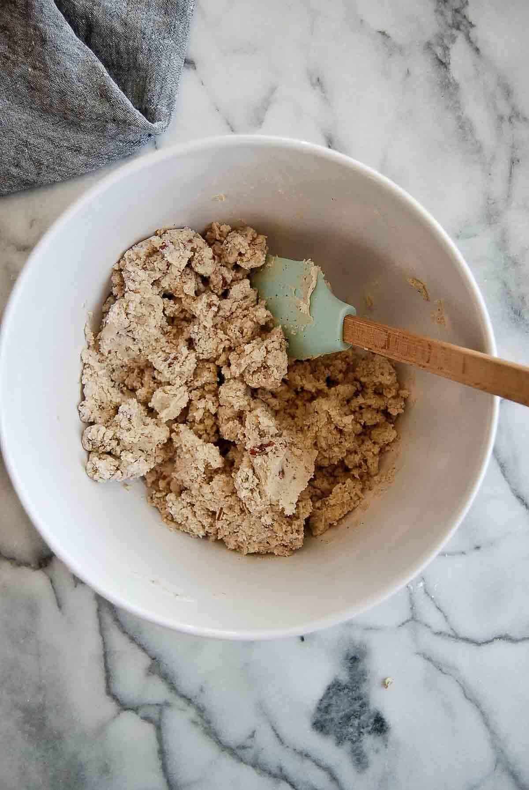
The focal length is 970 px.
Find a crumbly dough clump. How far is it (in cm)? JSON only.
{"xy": [226, 398], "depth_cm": 50.1}
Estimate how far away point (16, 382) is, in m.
0.463
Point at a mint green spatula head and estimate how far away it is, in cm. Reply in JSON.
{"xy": [302, 305], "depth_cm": 50.5}
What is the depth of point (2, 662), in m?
0.555
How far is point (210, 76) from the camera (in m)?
0.544
